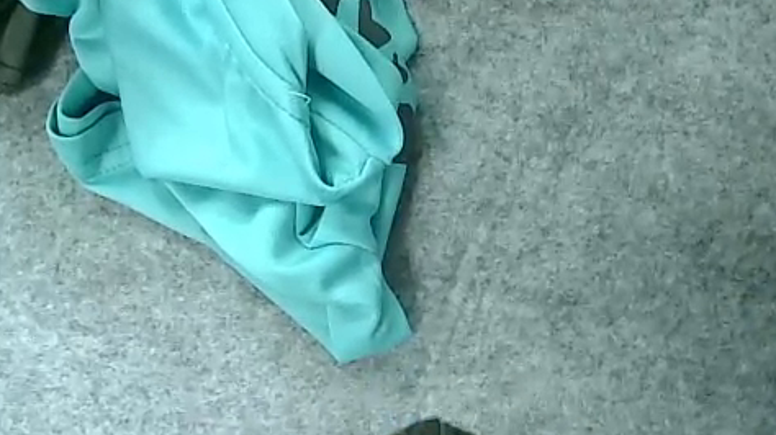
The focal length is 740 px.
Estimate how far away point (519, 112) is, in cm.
26.9
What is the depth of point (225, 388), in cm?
27.5
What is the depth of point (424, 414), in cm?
27.2
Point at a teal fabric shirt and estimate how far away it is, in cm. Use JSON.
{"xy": [238, 102], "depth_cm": 23.4}
